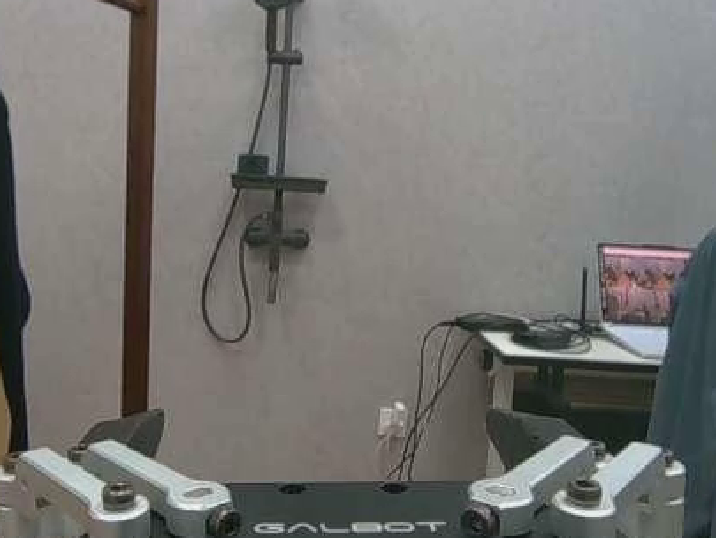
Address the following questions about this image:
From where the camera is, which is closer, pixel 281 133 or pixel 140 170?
pixel 140 170

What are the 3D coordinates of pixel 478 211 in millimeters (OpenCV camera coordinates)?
(353, -171, 2119)

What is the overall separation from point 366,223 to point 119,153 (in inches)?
30.09

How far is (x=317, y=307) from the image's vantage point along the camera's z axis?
210.9 cm

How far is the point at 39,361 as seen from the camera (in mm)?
2050

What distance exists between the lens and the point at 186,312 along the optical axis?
2.075 m

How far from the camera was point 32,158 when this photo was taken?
1.989 metres

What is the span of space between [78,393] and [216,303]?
0.511 m

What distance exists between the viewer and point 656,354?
170.8cm

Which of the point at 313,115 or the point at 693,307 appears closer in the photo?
the point at 693,307

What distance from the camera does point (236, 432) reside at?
2127 millimetres

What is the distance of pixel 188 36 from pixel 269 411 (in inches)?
45.09

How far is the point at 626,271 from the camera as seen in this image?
1973 mm

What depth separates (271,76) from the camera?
6.614 feet

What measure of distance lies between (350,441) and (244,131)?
3.256ft

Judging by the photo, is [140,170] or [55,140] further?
[55,140]

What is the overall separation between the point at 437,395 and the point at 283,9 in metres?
1.217

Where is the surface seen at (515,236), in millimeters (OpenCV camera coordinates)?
(464, -98, 2136)

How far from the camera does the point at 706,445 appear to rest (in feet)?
4.248

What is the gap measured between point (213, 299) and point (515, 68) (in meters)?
1.122

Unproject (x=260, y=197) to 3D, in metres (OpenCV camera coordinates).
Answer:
(-0.289, -0.212, 2.050)
